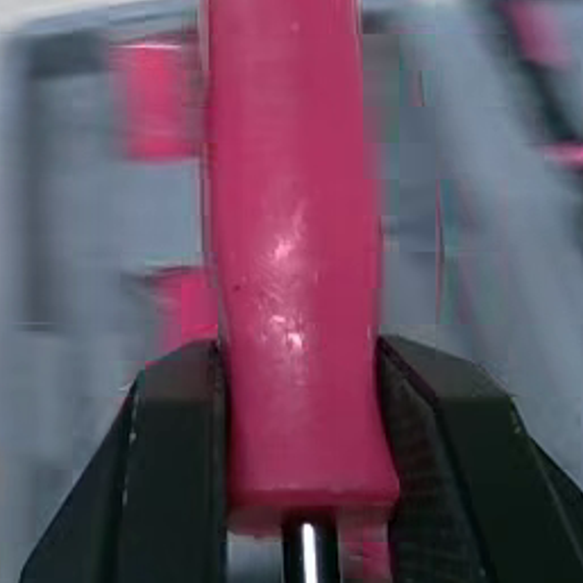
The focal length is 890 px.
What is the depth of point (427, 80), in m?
0.231
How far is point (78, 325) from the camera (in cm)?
20.6
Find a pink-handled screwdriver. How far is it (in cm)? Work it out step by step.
Position in the image: (291, 191)
Edges: (225, 354), (374, 344)
Span in the image = √((374 − 225)² + (354 − 344)²) = 149 px
True span ≈ 1.6 cm
Distance from the camera = focal length × true span ÷ span in the image = 890 × 1.6 ÷ 149 = 9.6 cm
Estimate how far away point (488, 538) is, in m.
0.064
